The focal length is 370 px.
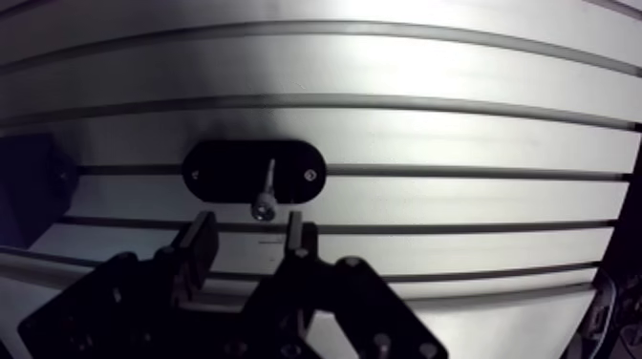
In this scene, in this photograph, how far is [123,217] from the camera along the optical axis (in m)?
0.28

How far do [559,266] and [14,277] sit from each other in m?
0.60

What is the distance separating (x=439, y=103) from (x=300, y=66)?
0.10 m

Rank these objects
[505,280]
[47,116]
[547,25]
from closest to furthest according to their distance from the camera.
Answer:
[547,25] < [47,116] < [505,280]

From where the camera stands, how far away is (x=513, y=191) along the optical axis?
0.870 feet

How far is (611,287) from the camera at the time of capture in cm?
29.9

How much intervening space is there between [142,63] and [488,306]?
1.167ft

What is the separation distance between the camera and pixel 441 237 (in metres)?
0.28

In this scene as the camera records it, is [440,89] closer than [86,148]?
Yes

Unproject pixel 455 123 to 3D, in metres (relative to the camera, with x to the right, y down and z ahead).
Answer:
(0.098, -0.047, 0.244)

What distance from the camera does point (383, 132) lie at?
0.25m

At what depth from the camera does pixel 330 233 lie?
0.29 metres

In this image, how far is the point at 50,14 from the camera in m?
0.21

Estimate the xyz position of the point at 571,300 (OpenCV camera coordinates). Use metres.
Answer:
(0.264, 0.115, 0.300)

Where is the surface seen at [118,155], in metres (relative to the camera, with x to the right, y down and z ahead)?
(-0.157, -0.027, 0.259)

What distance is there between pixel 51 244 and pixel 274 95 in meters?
0.28

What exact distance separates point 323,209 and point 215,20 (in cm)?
15.7

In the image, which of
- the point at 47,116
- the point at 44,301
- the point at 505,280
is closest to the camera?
the point at 47,116

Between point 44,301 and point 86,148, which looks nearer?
point 86,148

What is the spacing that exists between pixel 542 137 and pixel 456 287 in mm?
152

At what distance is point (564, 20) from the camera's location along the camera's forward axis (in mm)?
204

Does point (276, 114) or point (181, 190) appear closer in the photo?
point (276, 114)

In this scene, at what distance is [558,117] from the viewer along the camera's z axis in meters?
0.24
